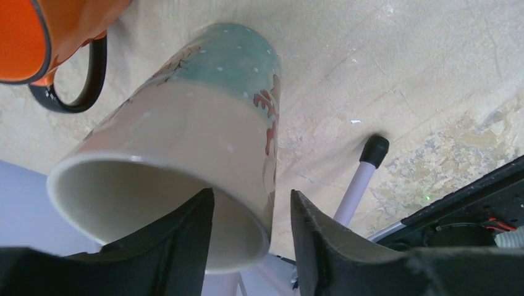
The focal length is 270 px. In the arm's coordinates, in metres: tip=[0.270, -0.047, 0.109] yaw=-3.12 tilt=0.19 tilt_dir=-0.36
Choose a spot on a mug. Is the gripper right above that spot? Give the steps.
Mug: at (184, 141)
Going straight down, the gripper lands at: (251, 193)
Offset right in the picture ~ -0.017 m
Offset up in the picture ~ 0.058 m
Picture right, in the arm's axes = (cos(yaw), sin(yaw)) = (cos(-3.12), sin(-3.12)) = (-1.000, -0.022)
Picture up, in the arm's axes = (-sin(yaw), cos(yaw)) = (0.022, -1.000)
Move = offset right * picture right + offset up * picture up = -0.017 * (-1.000, -0.022) + 0.058 * (0.022, -1.000) = (0.018, -0.058) m
Goal = tip + move = (0.270, -0.047) + (0.018, -0.058) = (0.288, -0.105) m
Length of the move = sqrt(0.018**2 + (-0.058)**2) = 0.061 m
Lined up (within 0.02 m)? 0.061 >= 0.02, so no
